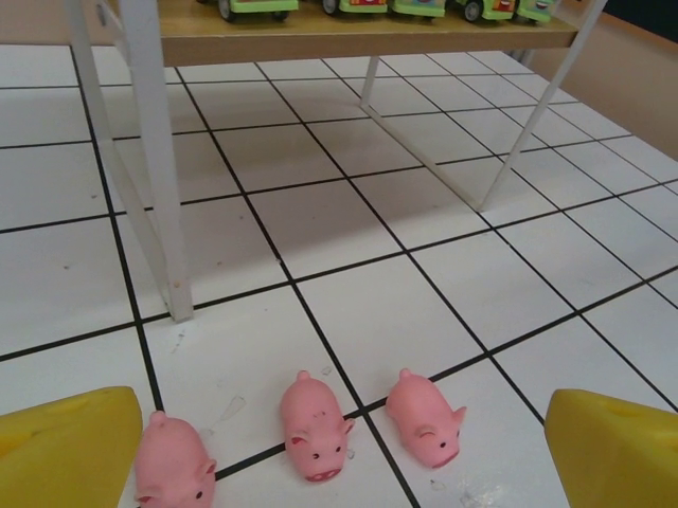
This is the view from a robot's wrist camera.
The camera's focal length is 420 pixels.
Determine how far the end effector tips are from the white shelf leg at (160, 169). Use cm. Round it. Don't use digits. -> thirteen centimetres
